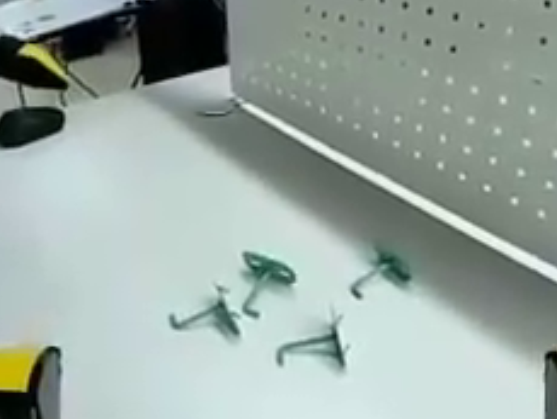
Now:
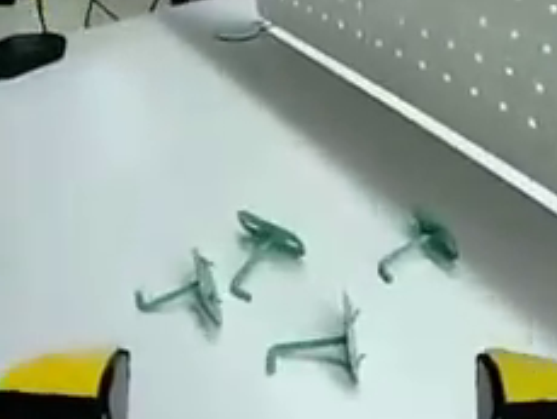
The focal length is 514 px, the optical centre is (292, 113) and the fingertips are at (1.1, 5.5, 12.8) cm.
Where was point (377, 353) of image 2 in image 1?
[358, 345]
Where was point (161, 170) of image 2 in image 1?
[171, 224]
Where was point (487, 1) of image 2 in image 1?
[450, 94]
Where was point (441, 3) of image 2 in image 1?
[408, 93]
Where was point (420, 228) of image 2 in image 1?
[380, 259]
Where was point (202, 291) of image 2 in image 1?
[224, 311]
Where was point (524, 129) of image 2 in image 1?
[479, 192]
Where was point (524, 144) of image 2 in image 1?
[480, 203]
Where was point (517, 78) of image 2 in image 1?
[473, 154]
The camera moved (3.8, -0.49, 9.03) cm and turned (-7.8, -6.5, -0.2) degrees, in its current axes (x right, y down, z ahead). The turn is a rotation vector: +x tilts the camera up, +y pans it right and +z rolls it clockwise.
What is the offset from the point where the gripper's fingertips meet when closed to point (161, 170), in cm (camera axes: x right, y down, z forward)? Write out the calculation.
Match in image 1: (171, 224)
Lens distortion: small
Without the rotation = (171, 224) rotated by (7.8, 6.5, 0.2) degrees = (233, 151)
Disparity in x = 233 - 161 = 72 px
Pixels from centre = 233 - 292 = -59 px
Depth = (focal length * move right - pixels from centre * move ahead) / disparity = (514 * 3.8 - (-59) * 9.03) / 72 = (1953.2 - (-532.77)) / 72 = 2485.97 / 72 = 34.5 cm
Right of the camera ≈ -9.0 cm
Down from the camera ≈ 4.0 cm
Offset = (right, down, depth) - fingertips = (-9.0, 4.0, 34.5) - (1.1, 5.5, 12.8) = (-10.1, -1.5, 21.7) cm
Between the fingers? no
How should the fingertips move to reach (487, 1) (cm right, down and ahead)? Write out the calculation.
Match in image 1: (450, 94)
Lens distortion: too large to triangulate
Depth ≈ 30.1 cm
Right of the camera ≈ 12.3 cm
Down from the camera ≈ -7.1 cm
Offset = (right, down, depth) - fingertips = (12.3, -7.1, 30.1) - (1.1, 5.5, 12.8) = (11.2, -12.6, 17.3) cm
Between the fingers? no
